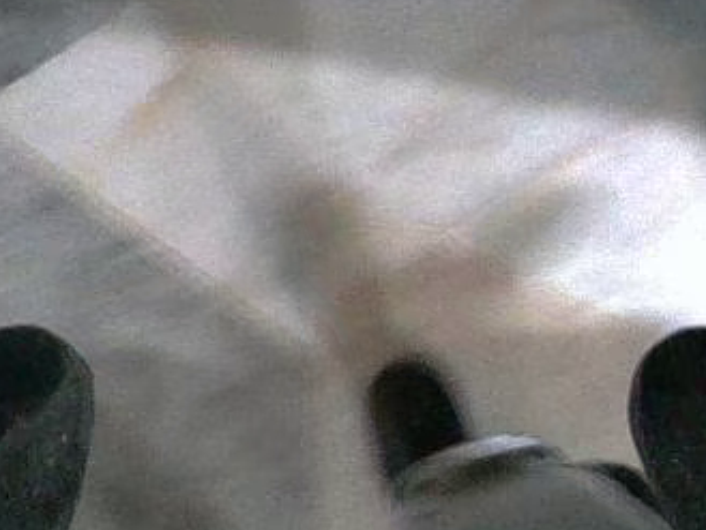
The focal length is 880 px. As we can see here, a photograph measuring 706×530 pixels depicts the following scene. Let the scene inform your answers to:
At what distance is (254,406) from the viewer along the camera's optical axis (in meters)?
0.64

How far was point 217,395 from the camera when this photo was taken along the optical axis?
645 mm

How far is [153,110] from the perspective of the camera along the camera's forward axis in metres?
0.65

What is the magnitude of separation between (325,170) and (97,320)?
207 mm

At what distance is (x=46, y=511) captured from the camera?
8.3 cm

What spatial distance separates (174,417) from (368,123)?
10.31 inches

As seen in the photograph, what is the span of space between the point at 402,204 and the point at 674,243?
7.57 inches

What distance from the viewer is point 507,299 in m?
0.63

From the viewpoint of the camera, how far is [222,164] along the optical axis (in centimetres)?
64.5

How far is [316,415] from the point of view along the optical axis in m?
0.64

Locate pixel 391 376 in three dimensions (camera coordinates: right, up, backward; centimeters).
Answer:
(2.7, -8.0, -61.4)

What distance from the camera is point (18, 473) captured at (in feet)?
0.24

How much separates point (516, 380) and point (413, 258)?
0.12 meters

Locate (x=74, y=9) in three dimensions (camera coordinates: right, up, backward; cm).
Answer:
(-21.0, 19.2, -65.1)

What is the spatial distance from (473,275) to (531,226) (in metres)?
0.05

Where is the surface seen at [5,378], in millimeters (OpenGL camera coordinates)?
(-34, -11, -83)

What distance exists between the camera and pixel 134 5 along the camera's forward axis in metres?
0.65

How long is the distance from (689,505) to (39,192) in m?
0.63
